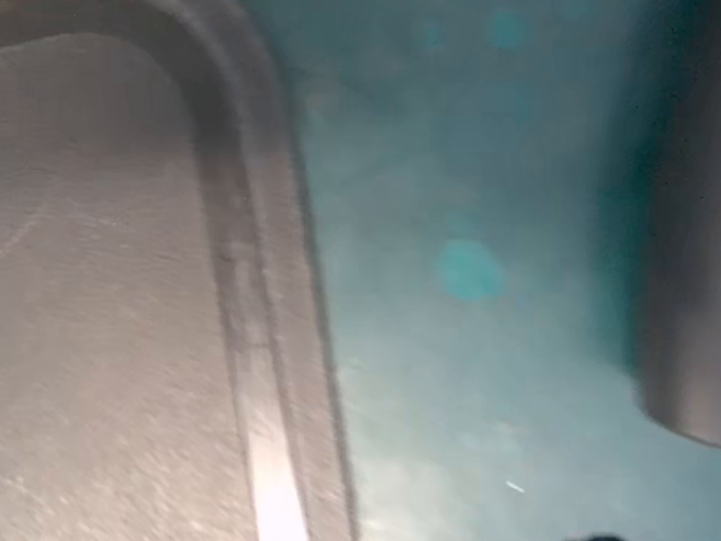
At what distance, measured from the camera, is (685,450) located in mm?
174

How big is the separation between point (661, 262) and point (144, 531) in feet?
0.384

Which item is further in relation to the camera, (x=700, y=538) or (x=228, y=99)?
(x=700, y=538)

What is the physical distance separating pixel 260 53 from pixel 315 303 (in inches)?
1.98

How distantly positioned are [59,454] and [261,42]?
0.096 m

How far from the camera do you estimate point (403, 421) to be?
0.546ft

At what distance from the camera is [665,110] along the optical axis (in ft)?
0.530

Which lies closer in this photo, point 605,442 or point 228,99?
point 228,99

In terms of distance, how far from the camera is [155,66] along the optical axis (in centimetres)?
14.7

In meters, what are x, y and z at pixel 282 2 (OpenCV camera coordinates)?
(-0.017, -0.052, 0.149)

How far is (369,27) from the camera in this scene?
0.152 m

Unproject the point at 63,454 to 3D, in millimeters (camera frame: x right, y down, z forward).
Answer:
(-67, 38, 159)

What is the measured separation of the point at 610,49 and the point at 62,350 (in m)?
0.128

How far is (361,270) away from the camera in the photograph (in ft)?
0.525

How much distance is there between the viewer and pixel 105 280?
15.4cm

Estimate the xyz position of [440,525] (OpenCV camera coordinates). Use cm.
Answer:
(1.5, 5.0, 17.1)

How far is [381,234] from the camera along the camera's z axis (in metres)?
0.159

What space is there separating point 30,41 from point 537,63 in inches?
4.13

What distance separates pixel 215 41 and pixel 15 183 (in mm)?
52

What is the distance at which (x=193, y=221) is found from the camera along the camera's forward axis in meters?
0.154
